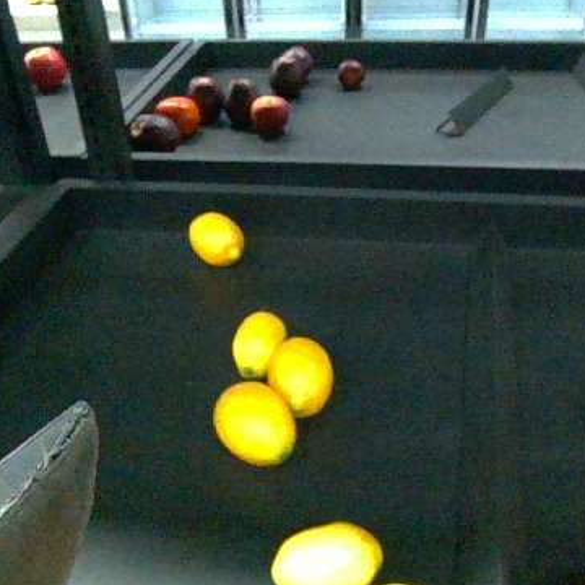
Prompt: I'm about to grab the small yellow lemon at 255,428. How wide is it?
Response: 8.5 centimetres

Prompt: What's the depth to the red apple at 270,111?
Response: 124.9 centimetres

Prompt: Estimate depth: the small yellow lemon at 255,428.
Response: 58.6 centimetres

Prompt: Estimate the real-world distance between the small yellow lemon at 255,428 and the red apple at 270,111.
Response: 81.1 centimetres

